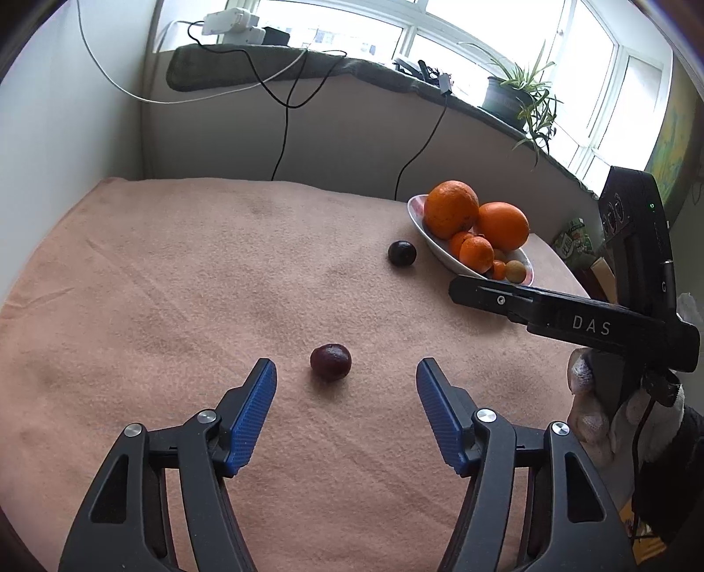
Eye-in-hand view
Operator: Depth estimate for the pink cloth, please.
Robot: Roughly 16.0 cm
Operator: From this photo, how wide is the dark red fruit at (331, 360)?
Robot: Roughly 2.4 cm
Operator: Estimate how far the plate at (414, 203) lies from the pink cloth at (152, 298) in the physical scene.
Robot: Roughly 29.3 cm
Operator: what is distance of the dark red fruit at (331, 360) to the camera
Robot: Roughly 15.0 cm
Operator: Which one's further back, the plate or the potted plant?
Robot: The potted plant
